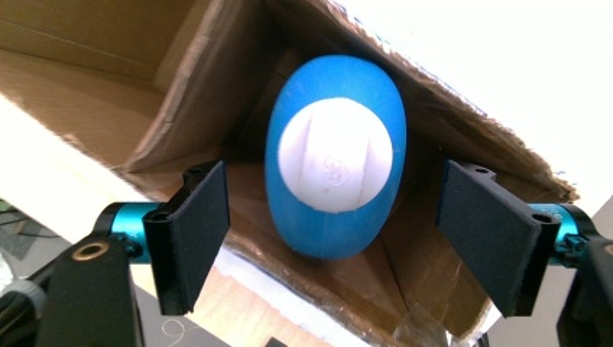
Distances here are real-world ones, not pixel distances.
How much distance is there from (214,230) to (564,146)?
0.991 ft

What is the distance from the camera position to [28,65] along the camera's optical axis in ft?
0.520

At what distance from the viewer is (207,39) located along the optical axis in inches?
4.65

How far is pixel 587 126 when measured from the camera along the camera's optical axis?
0.259 m

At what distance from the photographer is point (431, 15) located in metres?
0.255

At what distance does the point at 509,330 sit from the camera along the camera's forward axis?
33.67 inches

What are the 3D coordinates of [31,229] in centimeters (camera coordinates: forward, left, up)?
(114.3, 101.2, -20.5)

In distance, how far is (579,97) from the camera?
25.6 cm

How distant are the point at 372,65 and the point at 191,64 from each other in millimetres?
67

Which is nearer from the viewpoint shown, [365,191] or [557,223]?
[557,223]

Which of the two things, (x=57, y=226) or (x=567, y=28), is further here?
(x=57, y=226)

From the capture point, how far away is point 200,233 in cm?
8.1

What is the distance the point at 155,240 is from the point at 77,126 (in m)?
0.104

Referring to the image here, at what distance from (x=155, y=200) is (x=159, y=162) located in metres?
0.022

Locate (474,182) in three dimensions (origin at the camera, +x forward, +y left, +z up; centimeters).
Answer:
(8.6, -4.6, -0.3)

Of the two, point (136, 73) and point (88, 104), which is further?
point (136, 73)

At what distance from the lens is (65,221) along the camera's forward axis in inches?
13.52

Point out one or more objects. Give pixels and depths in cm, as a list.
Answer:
- bottle [334,155]: 10.0 cm
